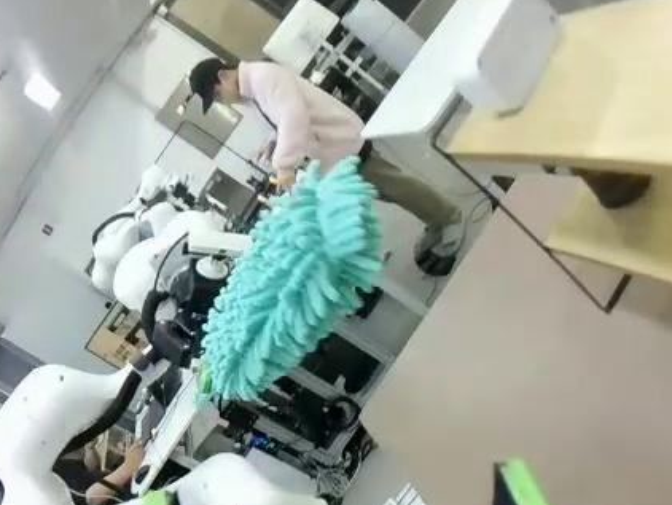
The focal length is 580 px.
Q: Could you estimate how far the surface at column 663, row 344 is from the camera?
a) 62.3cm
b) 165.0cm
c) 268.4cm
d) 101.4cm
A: a) 62.3cm
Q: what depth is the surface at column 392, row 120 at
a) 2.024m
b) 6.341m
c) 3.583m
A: a) 2.024m
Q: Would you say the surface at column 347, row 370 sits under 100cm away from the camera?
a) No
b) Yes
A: a) No
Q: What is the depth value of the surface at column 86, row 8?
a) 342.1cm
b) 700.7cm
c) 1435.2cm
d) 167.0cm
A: a) 342.1cm
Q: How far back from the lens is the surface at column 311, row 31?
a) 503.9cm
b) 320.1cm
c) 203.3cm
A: a) 503.9cm
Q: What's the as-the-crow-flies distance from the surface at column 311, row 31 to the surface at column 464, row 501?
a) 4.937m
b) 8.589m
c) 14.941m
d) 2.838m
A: a) 4.937m
